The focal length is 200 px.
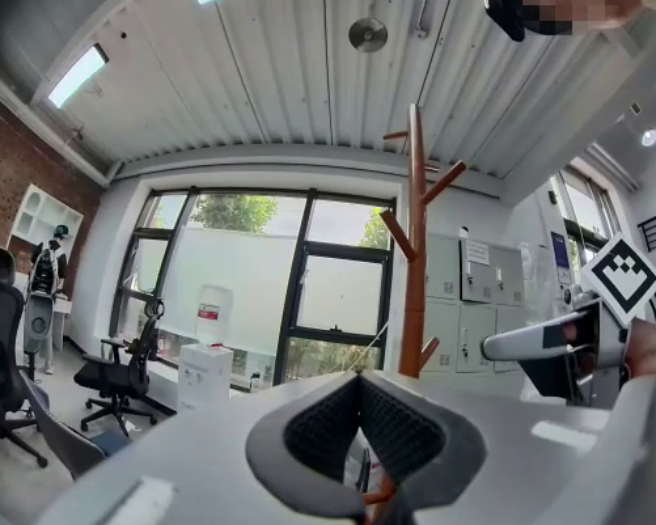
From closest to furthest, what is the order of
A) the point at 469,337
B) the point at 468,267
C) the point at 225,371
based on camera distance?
the point at 469,337 < the point at 468,267 < the point at 225,371

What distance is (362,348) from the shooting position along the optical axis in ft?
5.766

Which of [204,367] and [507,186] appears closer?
[204,367]

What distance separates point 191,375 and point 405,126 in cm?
271.0

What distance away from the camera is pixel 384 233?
82.40 inches

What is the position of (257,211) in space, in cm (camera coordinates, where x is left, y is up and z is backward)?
(84.6, 60.8, -232.5)

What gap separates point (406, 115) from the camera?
148.6cm

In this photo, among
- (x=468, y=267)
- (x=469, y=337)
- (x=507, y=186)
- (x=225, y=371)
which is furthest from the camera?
(x=507, y=186)

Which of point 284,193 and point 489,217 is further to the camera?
point 284,193

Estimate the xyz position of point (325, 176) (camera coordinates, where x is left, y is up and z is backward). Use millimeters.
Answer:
(44, 916, -2031)

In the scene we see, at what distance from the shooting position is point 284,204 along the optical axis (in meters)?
2.311

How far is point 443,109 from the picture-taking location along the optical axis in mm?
1296

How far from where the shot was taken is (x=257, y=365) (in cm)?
179.0

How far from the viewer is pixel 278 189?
237.4 cm

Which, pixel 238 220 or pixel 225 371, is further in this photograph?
pixel 238 220

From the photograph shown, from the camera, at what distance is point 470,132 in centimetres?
141.1

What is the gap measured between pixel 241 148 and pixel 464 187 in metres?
2.563

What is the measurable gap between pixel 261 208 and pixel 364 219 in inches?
48.15

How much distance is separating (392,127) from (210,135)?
2033 mm

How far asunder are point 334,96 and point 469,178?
5.388 ft

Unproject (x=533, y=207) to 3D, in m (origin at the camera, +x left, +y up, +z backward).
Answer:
(-2.649, 0.796, -1.738)

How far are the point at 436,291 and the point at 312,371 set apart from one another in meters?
1.374

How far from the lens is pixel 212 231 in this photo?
7.512 ft
